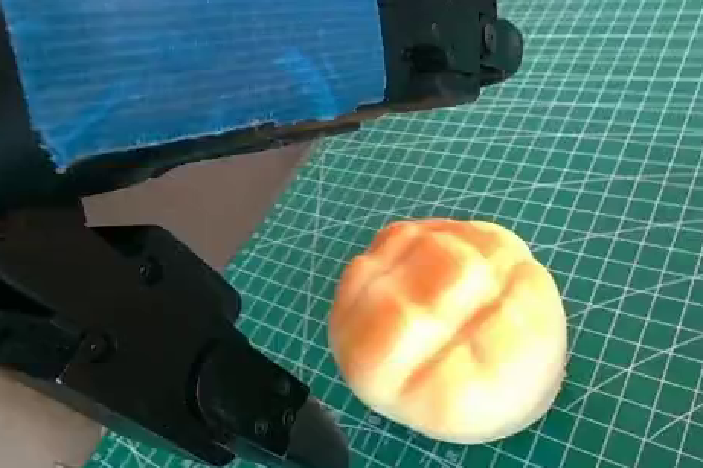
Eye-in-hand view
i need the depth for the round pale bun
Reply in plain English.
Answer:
About 0.174 m.
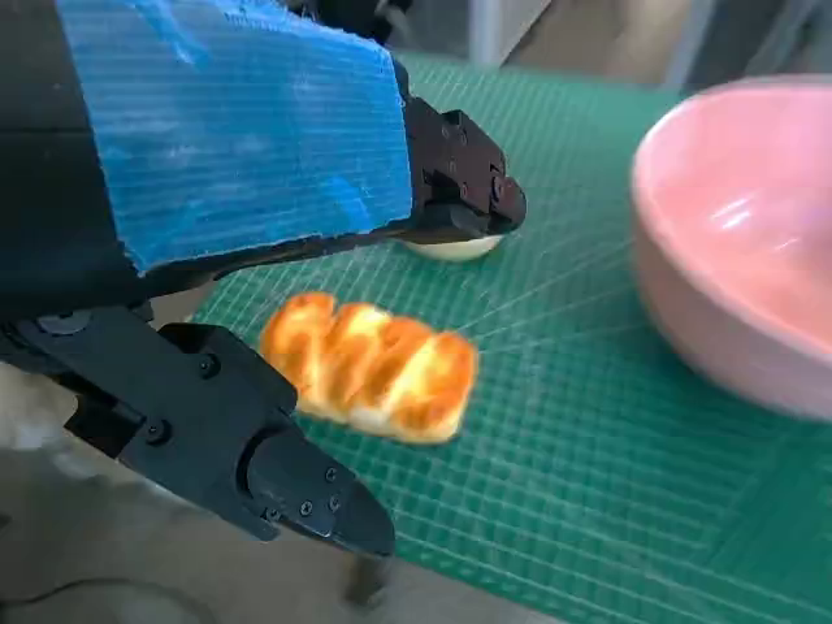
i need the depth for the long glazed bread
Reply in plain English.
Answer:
About 0.243 m.
